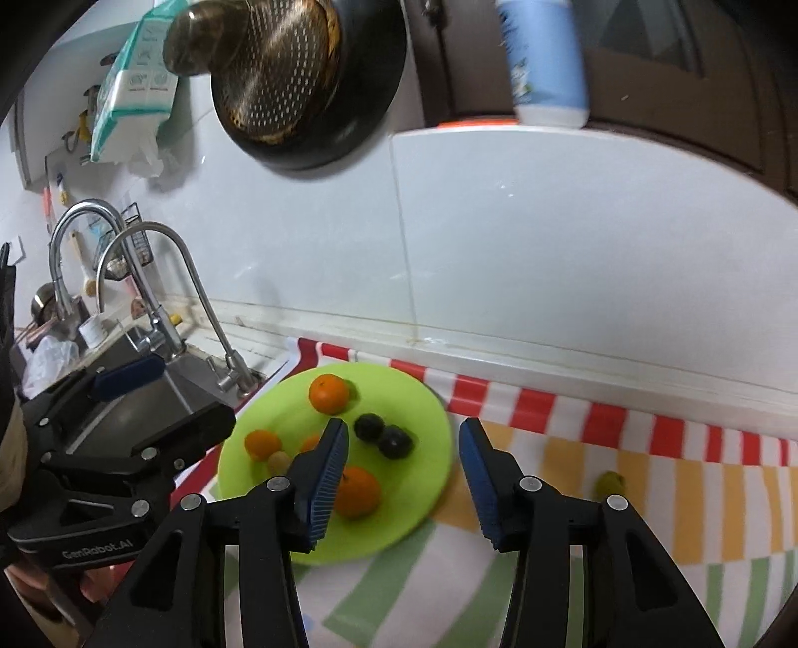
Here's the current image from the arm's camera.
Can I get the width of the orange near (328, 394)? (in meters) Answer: 0.041 meters
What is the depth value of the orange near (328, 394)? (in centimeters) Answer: 28.7 centimeters
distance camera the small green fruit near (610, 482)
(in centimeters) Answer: 17.5 centimeters
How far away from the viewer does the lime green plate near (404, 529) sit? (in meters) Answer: 0.183 meters
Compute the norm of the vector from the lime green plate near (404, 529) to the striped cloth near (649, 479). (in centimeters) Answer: 21.2 centimeters
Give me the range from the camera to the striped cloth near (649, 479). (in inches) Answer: 7.2 inches
